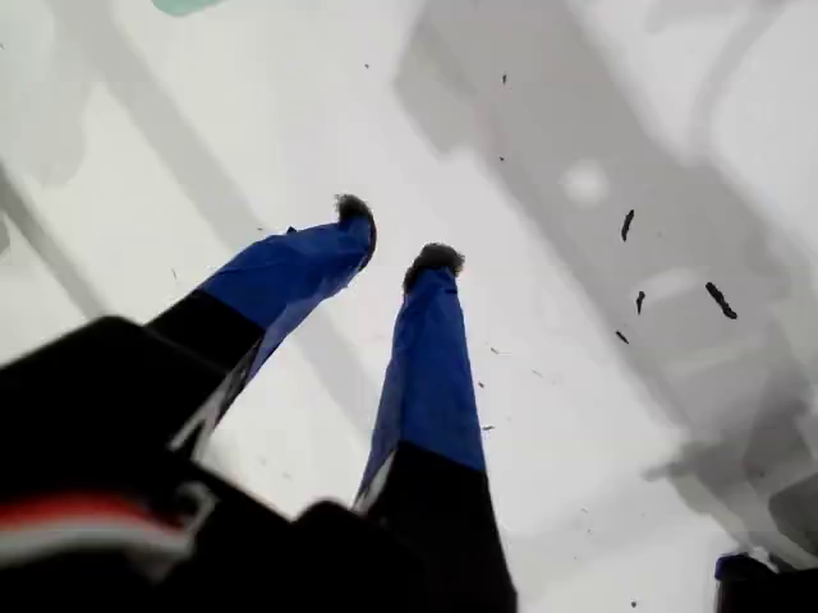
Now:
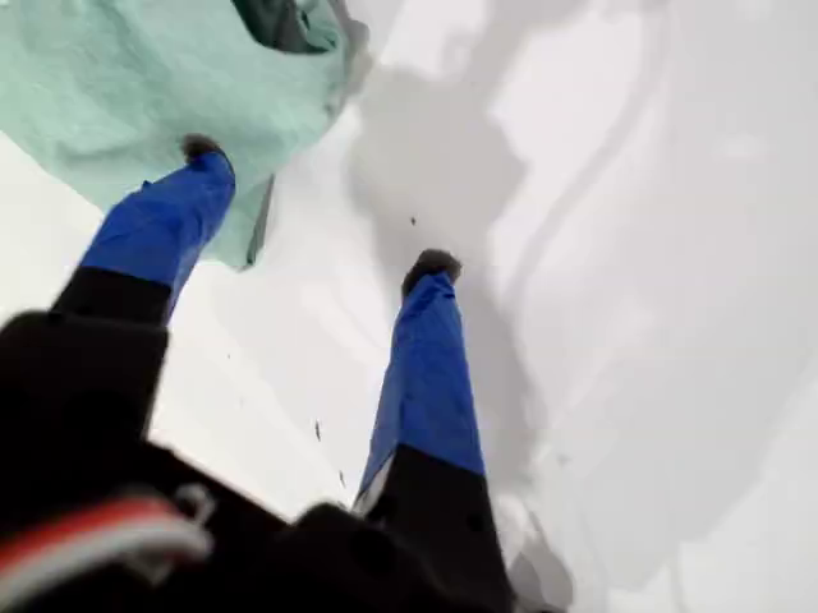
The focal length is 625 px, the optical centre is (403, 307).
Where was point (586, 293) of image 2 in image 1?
out of view
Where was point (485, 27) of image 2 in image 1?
out of view
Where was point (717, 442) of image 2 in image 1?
out of view
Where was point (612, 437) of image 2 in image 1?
out of view
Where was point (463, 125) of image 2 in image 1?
out of view
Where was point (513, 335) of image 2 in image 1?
out of view
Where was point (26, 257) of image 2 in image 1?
out of view
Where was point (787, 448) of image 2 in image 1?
out of view
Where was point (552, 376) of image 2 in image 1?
out of view
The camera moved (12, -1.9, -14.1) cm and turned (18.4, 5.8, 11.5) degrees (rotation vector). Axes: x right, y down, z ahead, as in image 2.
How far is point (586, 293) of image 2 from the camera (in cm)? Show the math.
Match in image 1: out of view, so can't triangulate
Depth ~ 27.8 cm
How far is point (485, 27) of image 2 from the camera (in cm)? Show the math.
Match in image 1: out of view, so can't triangulate
Depth ~ 24.4 cm
